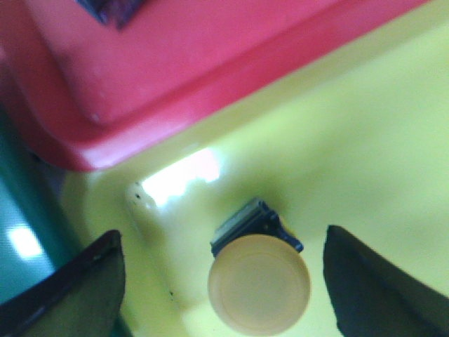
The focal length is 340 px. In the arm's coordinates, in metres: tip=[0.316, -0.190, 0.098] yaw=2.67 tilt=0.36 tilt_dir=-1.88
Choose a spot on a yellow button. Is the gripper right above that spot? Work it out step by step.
Yellow button: pixel (259, 284)
Going straight down, the gripper lands at: (233, 245)
Gap right in the image ≈ 0.009 m
Gap up in the image ≈ -0.015 m
Image right, in the arm's axes = (cos(yaw), sin(yaw)) = (cos(2.67), sin(2.67)) = (-0.891, 0.454)
Image up, in the arm's axes = (-sin(yaw), cos(yaw)) = (-0.454, -0.891)
Move = gap right · image right + gap up · image up = 0.009 · (-0.891, 0.454) + (-0.015) · (-0.454, -0.891) = (-0.001, 0.017) m
New position = tip + move = (0.316, -0.190) + (-0.001, 0.017) = (0.315, -0.173) m
Length of the move = √((-0.001)² + 0.017²) = 0.017 m
Lined up (within 0.02 m)? 0.017 < 0.02, so yes
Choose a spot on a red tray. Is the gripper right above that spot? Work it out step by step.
Red tray: pixel (141, 63)
Going straight down, the gripper lands at: (233, 245)
Gap right in the image ≈ -0.054 m
Gap up in the image ≈ 0.089 m
Image right, in the arm's axes = (cos(yaw), sin(yaw)) = (cos(2.67), sin(2.67)) = (-0.891, 0.454)
Image up, in the arm's axes = (-sin(yaw), cos(yaw)) = (-0.454, -0.891)
Move = gap right · image right + gap up · image up = -0.054 · (-0.891, 0.454) + 0.089 · (-0.454, -0.891) = (0.008, -0.104) m
New position = tip + move = (0.316, -0.190) + (0.008, -0.104) = (0.324, -0.294) m
Length of the move = √(0.008² + (-0.104)²) = 0.104 m
Lined up (within 0.02 m)? 0.104 ≥ 0.02, so no
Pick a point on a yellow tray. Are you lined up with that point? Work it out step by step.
Yellow tray: pixel (365, 140)
Going straight down, the gripper lands at: (233, 245)
Gap right in the image ≈ 0.073 m
Gap up in the image ≈ 0.040 m
Image right, in the arm's axes = (cos(yaw), sin(yaw)) = (cos(2.67), sin(2.67)) = (-0.891, 0.454)
Image up, in the arm's axes = (-sin(yaw), cos(yaw)) = (-0.454, -0.891)
Move = gap right · image right + gap up · image up = 0.073 · (-0.891, 0.454) + 0.040 · (-0.454, -0.891) = (-0.083, -0.002) m
New position = tip + move = (0.316, -0.190) + (-0.083, -0.002) = (0.233, -0.192) m
Length of the move = √((-0.083)² + (-0.002)²) = 0.083 m
Lined up (within 0.02 m)? 0.083 ≥ 0.02, so no
